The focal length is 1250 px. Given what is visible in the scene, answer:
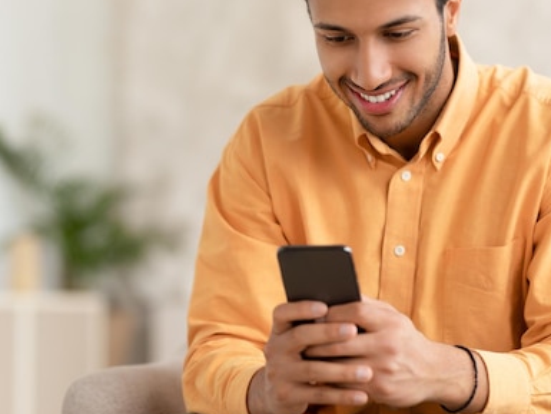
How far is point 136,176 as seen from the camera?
5873 mm

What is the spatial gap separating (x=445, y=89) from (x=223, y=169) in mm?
369

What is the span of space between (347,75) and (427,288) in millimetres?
326

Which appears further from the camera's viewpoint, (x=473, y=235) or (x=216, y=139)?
(x=216, y=139)

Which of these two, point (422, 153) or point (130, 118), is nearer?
point (422, 153)

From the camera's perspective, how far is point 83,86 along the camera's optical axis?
19.7 ft

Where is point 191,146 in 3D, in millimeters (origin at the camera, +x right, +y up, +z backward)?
(-385, 274, -5684)

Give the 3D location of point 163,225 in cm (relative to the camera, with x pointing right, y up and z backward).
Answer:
(-52, -9, -578)

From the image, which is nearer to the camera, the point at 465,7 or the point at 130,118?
the point at 465,7

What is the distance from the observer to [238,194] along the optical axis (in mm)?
1930

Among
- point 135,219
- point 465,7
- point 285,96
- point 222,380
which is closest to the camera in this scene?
point 222,380

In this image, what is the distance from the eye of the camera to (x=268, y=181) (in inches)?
75.6

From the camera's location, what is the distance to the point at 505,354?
1576 millimetres

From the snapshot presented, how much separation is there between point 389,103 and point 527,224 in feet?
0.85

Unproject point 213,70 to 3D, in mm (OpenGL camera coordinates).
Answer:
(-277, 612, -5611)

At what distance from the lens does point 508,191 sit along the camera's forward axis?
180 centimetres

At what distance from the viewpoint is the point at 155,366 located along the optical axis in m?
2.05

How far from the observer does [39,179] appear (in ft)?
18.4

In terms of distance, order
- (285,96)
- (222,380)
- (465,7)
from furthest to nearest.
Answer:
(465,7) → (285,96) → (222,380)

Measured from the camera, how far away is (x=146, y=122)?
584 centimetres

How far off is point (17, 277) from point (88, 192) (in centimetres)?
66

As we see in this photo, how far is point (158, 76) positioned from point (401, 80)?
4.13 m

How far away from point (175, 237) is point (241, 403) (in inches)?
163
